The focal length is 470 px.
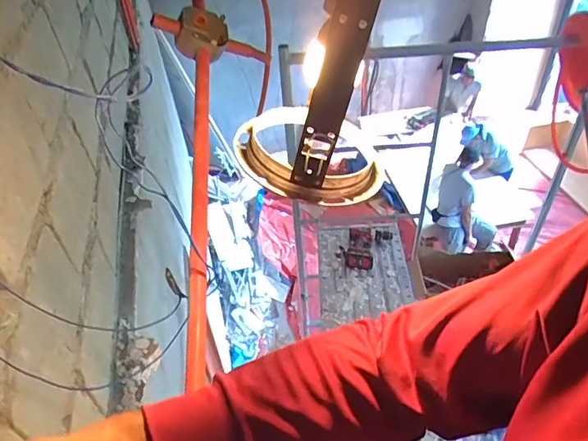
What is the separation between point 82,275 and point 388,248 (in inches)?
57.35

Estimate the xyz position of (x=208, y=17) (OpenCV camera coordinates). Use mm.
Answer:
(-170, -404, 927)

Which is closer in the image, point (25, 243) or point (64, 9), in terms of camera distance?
point (25, 243)

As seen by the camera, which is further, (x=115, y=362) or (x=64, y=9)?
(x=64, y=9)

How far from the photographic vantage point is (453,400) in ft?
1.117

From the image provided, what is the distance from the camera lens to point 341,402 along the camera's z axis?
376mm

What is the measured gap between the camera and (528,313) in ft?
0.948

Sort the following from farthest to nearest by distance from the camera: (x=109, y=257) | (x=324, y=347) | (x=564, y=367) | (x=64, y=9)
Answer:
(x=64, y=9)
(x=109, y=257)
(x=324, y=347)
(x=564, y=367)

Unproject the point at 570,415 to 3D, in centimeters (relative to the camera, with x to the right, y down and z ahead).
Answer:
(14.6, 10.3, 24.6)

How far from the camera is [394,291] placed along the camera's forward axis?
2045 mm

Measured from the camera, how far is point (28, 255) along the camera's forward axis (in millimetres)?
825

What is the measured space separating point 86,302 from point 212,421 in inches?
32.13

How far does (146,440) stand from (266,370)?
102mm

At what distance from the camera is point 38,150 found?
98.1 cm

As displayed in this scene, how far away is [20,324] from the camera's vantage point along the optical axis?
29.41 inches

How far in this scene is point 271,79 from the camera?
1867mm

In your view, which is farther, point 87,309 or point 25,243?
point 87,309

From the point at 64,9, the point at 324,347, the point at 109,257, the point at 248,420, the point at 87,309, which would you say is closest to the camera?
the point at 248,420

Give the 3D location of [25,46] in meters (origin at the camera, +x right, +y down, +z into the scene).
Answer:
(-0.610, -0.397, 1.061)

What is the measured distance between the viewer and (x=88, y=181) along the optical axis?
127.9cm

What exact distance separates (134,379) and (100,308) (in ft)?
0.624

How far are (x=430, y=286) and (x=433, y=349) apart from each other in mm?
2234

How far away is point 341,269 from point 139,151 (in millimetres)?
1024
